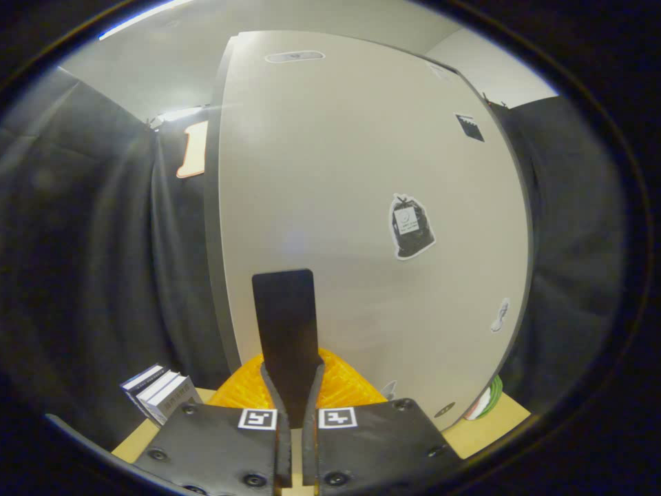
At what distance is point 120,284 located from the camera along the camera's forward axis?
1.689 feet

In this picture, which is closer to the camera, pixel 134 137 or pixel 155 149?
pixel 134 137

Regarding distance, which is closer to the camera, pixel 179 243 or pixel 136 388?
pixel 136 388

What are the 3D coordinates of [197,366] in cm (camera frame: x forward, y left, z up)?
(60.2, 46.3, -49.6)

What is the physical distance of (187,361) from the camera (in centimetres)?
59.3

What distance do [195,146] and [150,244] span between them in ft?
1.59

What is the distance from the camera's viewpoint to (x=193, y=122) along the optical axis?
0.74 meters

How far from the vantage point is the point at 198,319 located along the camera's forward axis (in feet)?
2.12

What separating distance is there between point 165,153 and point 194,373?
3.404 feet

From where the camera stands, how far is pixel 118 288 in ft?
1.64

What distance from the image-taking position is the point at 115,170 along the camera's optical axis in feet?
1.61

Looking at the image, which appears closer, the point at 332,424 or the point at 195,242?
the point at 332,424

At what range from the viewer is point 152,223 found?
2.133 feet

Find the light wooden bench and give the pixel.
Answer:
(482,430)

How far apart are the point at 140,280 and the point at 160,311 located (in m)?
0.15

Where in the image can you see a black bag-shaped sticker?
[411, 226]

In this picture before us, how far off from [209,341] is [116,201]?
2.263 ft

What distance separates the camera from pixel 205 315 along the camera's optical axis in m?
0.66

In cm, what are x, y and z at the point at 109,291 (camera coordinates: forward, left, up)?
(45.7, 72.0, -15.7)

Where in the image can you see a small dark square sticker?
(469,127)
